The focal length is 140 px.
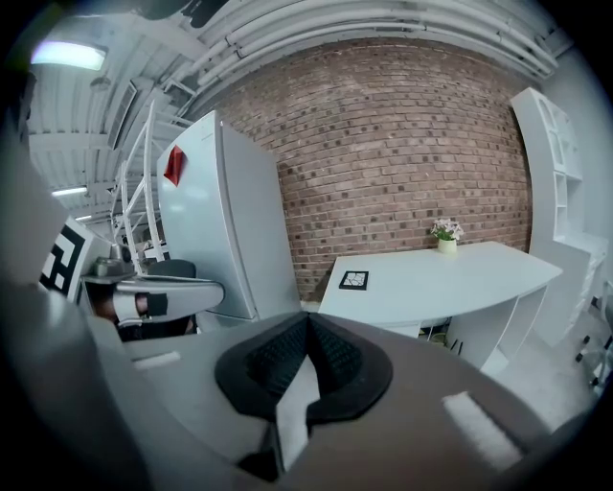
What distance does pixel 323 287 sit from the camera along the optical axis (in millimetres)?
1076

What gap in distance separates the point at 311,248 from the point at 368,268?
0.44 metres

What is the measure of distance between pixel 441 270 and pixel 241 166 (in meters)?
0.99

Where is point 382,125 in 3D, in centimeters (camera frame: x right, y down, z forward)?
(46.2, -74.2, 70.4)

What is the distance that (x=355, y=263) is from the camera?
0.80 metres

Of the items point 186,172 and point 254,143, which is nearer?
point 186,172

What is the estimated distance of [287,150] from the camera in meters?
0.91

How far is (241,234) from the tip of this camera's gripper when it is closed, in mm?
517

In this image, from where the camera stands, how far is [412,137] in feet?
2.20

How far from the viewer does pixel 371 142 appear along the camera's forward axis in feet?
2.48

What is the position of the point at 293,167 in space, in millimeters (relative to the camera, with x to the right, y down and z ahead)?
(-109, -522, 929)

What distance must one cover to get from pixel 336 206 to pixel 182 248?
0.89 meters

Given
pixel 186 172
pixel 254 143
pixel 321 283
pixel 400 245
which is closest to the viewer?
pixel 186 172

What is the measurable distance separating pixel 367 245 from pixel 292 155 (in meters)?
0.79

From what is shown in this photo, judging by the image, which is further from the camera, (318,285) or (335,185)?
(318,285)

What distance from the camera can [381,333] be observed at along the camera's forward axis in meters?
0.06

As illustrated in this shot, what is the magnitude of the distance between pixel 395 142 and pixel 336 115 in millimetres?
416

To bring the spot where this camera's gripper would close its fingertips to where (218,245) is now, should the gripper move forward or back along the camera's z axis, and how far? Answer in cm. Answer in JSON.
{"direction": "forward", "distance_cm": 36.7}

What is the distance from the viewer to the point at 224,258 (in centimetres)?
47.9

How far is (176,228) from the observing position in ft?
1.72

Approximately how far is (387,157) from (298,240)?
31.84 inches

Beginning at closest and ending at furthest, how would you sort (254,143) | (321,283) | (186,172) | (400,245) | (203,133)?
(203,133), (186,172), (254,143), (400,245), (321,283)

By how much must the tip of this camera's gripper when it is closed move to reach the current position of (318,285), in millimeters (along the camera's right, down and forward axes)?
(78, 274, 977)

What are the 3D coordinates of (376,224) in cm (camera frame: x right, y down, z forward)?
(43.1, -11.4, 86.8)

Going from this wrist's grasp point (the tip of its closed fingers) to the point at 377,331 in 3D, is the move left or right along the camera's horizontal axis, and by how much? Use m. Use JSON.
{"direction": "right", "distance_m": 0.043}

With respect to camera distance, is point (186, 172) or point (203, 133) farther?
point (186, 172)

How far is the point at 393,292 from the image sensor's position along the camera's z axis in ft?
1.54
